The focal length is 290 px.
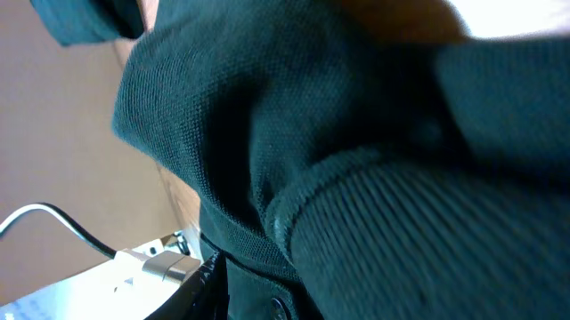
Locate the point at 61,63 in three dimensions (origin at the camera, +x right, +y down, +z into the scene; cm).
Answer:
(-48.8, -21.1, 63.0)

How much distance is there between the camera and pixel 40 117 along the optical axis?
63.4 cm

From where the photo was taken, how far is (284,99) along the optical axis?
8.0cm

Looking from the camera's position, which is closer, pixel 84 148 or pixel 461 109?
pixel 461 109

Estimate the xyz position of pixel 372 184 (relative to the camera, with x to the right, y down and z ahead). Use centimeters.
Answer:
(2.1, 0.6, 6.8)

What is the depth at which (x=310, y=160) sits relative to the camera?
78mm

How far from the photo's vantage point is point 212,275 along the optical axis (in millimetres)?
74

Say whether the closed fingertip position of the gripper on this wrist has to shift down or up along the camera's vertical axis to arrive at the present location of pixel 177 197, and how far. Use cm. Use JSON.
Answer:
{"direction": "down", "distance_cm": 4.4}

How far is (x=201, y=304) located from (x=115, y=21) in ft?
0.97

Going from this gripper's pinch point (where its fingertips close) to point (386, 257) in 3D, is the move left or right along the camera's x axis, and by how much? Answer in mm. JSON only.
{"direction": "right", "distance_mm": 22}

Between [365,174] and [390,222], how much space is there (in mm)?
13

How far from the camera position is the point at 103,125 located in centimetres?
69.9

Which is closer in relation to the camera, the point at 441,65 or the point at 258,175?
the point at 441,65

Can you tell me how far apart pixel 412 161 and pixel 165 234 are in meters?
0.88

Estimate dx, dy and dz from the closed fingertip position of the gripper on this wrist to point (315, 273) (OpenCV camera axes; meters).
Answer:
(0.008, -0.007, -0.025)

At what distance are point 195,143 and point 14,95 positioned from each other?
2.472 feet

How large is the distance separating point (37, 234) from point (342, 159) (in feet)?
2.86

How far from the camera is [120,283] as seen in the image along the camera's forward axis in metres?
0.15

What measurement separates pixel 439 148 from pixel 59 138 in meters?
0.81

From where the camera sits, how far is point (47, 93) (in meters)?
0.63

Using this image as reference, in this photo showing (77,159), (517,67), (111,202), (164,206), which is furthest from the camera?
(164,206)

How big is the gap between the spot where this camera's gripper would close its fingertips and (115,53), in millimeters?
722

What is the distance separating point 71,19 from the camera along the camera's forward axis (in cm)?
28.3

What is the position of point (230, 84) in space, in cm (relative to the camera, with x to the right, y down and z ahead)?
(-1.5, -2.2, 8.4)

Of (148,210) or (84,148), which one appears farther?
(148,210)

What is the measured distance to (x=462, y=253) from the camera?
5.3 centimetres

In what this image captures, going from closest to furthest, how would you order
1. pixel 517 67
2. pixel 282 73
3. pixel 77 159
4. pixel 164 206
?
pixel 517 67 < pixel 282 73 < pixel 77 159 < pixel 164 206
